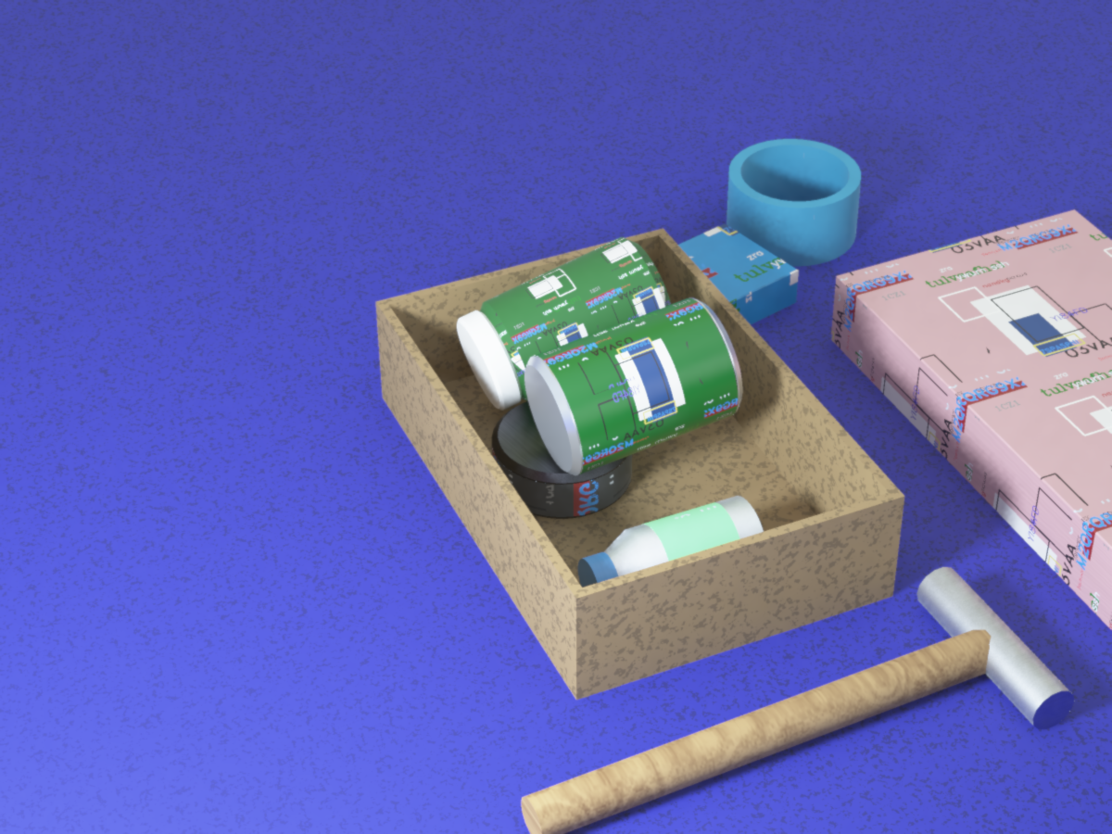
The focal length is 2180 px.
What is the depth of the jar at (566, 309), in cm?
135.0
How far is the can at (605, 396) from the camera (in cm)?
127.5
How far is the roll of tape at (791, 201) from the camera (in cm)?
152.1
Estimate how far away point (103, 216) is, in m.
1.580
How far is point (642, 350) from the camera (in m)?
1.249
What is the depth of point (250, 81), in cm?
173.7
